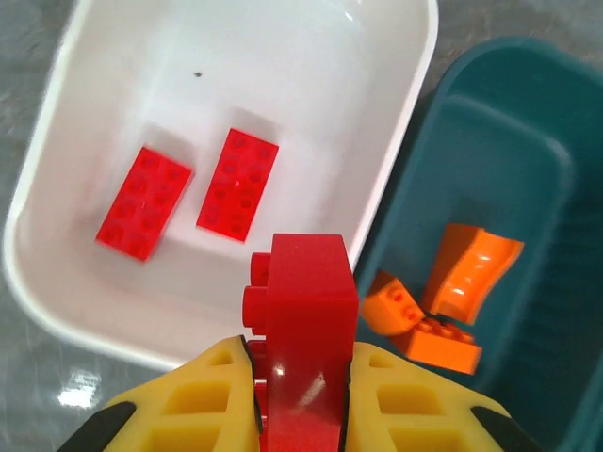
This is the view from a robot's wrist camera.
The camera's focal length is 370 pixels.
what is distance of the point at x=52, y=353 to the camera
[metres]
approximately 0.24 metres
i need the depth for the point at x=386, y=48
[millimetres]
approximately 223 millimetres
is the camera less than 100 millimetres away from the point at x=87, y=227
no
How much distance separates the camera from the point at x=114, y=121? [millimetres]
approximately 211 millimetres
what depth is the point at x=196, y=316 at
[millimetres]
approximately 240 millimetres
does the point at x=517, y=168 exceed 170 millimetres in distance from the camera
yes
